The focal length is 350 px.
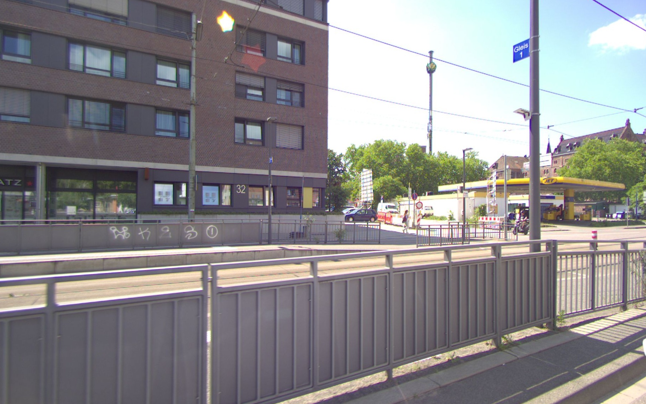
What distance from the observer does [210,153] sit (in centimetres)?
2170

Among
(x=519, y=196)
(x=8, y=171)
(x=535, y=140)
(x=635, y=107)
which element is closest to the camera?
(x=535, y=140)

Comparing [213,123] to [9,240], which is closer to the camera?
[9,240]

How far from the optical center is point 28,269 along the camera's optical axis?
8.18 meters

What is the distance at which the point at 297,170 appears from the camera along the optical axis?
967 inches

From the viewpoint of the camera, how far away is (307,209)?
23.9 meters

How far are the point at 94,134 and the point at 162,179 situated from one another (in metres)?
4.04

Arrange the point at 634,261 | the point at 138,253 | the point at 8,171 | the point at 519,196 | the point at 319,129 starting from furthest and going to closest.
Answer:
the point at 519,196
the point at 319,129
the point at 8,171
the point at 138,253
the point at 634,261

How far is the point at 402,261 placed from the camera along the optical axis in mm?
10227

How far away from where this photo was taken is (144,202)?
20.0 meters

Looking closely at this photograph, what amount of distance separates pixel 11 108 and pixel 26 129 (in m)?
1.17

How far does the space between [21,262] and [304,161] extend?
713 inches

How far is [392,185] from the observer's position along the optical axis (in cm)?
7512

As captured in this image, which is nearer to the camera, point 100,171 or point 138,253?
point 138,253

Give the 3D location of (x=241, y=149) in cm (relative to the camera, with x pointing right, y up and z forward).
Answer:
(-529, 325, 2264)

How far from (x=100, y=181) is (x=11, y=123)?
4.87 m

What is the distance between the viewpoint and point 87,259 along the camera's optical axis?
8.74m

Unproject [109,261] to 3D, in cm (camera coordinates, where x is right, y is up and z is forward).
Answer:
(-551, -146, 899)

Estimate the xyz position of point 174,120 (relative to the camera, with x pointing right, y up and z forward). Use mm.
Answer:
(-8991, 4737, 21059)

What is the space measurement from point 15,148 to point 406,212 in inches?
995

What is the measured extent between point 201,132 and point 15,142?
8.91 metres

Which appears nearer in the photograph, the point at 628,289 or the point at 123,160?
the point at 628,289

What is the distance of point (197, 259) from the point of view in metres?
10.1
